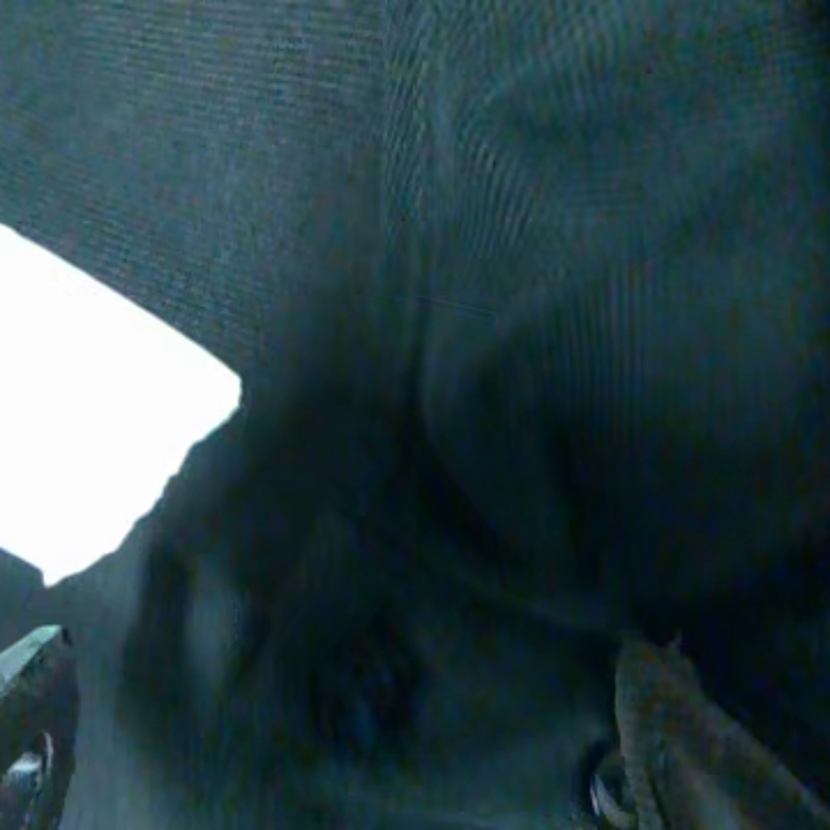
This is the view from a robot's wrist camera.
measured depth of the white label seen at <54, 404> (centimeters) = 12.6
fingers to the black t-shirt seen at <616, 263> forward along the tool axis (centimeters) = 2.7
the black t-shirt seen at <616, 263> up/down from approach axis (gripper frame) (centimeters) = 4.8 up
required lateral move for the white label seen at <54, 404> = left
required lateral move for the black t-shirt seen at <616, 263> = right
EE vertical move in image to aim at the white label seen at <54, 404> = up
